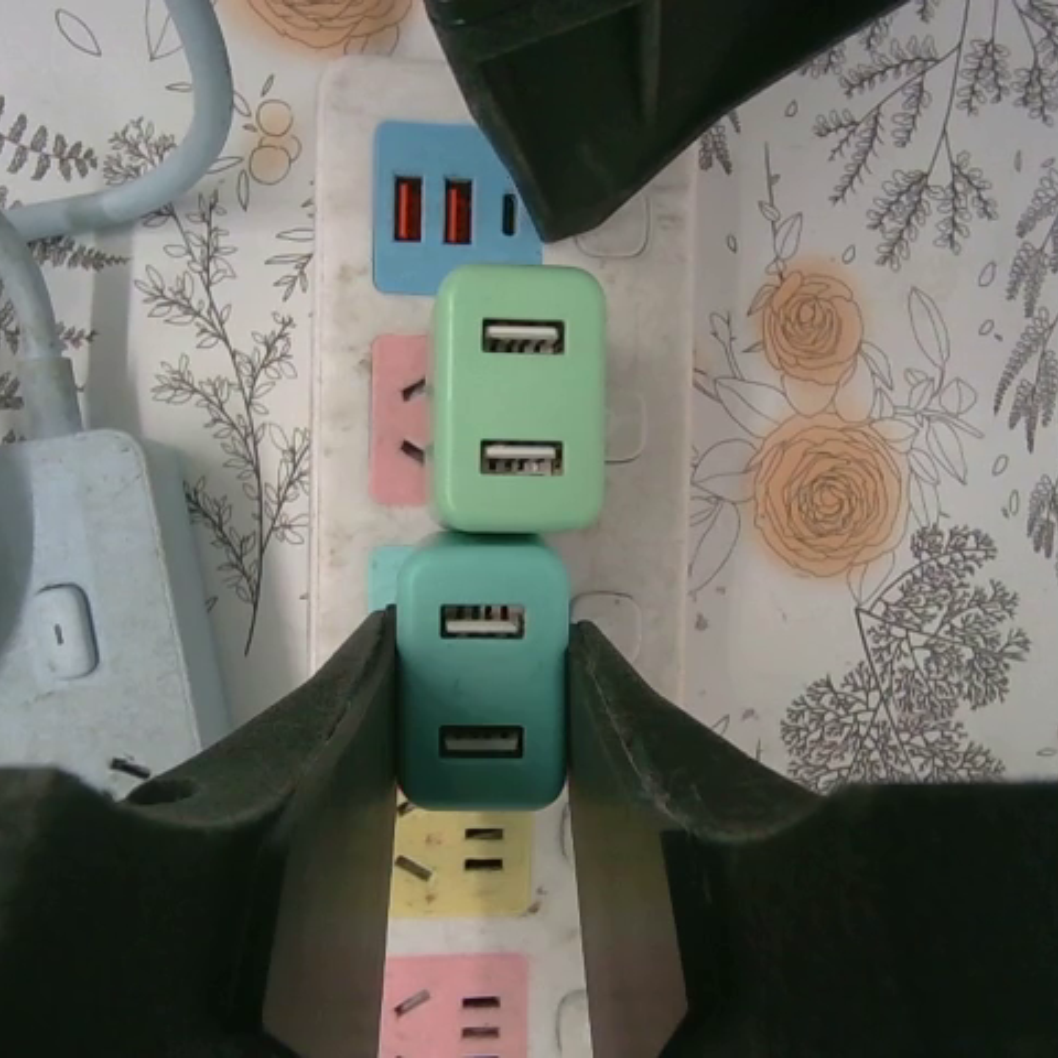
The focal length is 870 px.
Before I do anything, I need to know how wide the lighter green plug at (516, 400) is. -> 2.6 centimetres.
How far apart are the teal plug at (483, 682) and the white socket strip at (635, 439) in real space, point to point? -> 7.0 centimetres.
I'm trying to tell which is farther from the camera, the lighter green plug at (516, 400) or the white socket strip at (635, 439). -> The white socket strip.
